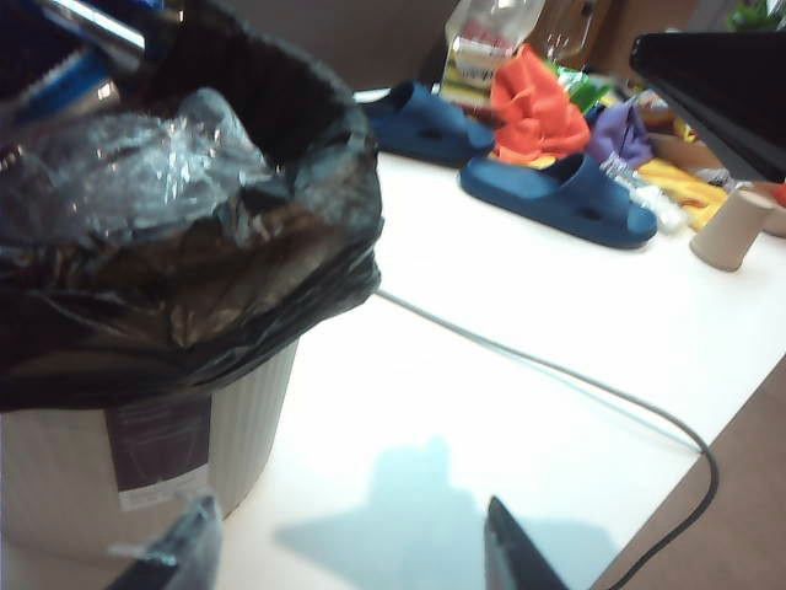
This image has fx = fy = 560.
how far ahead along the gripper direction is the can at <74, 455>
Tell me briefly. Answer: Still 112 mm.
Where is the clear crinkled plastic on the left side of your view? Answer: It is inside the bin.
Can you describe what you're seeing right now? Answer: I see a white tabletop with a bin lined with a black plastic bag on the left, a pair of blue slides, a grey cable, and a pile of colourful fabric and other items towards the back.
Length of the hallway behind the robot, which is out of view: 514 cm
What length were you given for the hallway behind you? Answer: 514 cm
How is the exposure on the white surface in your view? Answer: Very bright, nearly washed out.
